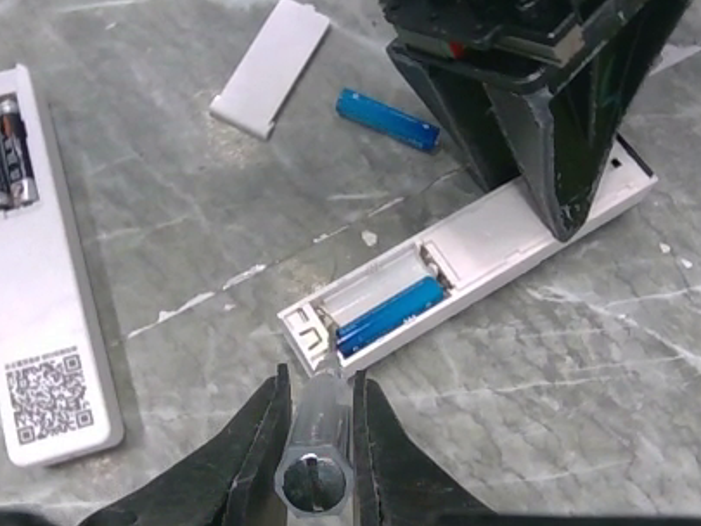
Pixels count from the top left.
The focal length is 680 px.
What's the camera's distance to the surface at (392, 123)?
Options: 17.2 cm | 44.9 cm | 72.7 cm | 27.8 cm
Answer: 27.8 cm
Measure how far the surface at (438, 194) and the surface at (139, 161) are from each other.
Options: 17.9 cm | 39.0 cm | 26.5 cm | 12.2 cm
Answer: 12.2 cm
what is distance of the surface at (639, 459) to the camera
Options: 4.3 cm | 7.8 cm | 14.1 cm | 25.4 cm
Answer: 25.4 cm
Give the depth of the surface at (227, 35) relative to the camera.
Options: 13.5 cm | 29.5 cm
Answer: 29.5 cm
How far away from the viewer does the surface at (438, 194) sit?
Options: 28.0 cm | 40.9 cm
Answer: 28.0 cm
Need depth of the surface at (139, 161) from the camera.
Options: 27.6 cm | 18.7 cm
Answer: 27.6 cm
